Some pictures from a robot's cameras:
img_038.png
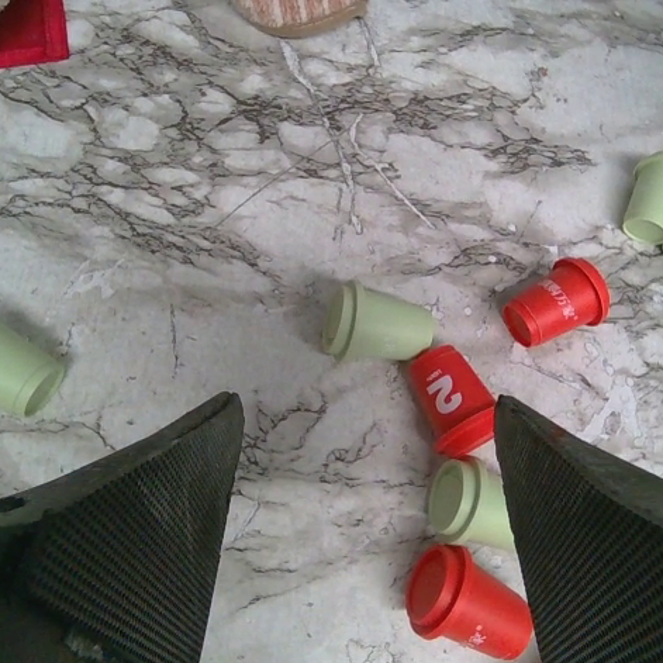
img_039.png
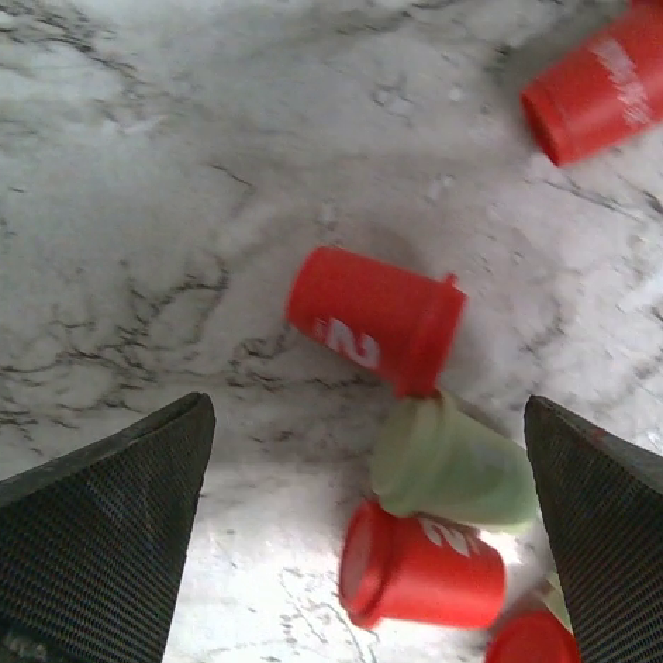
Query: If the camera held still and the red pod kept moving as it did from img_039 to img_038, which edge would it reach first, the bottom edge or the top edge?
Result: The top edge
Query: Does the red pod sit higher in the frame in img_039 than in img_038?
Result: No
